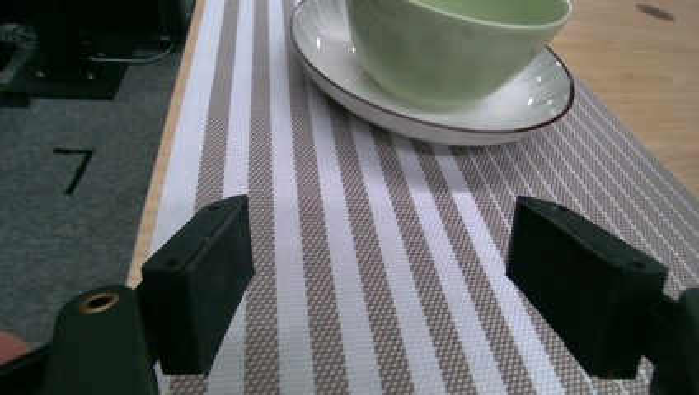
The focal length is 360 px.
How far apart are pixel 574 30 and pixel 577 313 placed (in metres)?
0.405

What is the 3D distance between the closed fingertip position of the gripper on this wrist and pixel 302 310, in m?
0.048

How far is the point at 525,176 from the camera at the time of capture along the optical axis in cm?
20.3

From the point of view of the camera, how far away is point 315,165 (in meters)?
0.182

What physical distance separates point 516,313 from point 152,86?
4.363 feet

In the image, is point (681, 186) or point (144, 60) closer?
point (681, 186)

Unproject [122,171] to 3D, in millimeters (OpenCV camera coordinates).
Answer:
(-601, -69, 943)

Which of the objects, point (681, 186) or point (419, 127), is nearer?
point (419, 127)

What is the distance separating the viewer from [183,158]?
17.1 centimetres

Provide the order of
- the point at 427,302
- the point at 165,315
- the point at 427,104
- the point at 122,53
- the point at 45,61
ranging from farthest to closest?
the point at 122,53 → the point at 45,61 → the point at 427,104 → the point at 427,302 → the point at 165,315

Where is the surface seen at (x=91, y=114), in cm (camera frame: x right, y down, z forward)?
(-77.1, -25.0, 105.9)

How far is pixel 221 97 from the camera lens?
205 mm

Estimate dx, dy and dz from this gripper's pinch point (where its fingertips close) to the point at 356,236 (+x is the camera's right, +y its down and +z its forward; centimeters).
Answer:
(-0.6, 1.0, 4.5)

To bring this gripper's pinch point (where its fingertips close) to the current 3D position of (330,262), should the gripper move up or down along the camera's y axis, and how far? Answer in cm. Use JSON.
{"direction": "down", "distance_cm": 1.9}

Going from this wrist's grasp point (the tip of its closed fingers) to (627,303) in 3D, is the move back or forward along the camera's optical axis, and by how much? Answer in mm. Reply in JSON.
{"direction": "back", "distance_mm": 51}

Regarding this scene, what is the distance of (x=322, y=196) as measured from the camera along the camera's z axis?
17.0 centimetres

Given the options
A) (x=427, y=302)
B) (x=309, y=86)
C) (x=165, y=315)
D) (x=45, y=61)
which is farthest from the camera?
(x=45, y=61)

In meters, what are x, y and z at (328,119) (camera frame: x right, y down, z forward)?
(-0.012, -0.046, 0.208)

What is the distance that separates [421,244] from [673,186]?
0.595 feet

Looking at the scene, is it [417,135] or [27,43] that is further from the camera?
[27,43]

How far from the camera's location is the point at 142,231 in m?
0.144

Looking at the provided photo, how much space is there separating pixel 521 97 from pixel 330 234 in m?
0.170

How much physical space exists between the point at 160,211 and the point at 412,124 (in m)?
0.119

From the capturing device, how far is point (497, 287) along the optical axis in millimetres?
153

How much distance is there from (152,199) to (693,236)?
277mm

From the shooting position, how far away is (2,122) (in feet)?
3.228

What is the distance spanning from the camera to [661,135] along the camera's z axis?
0.261 meters
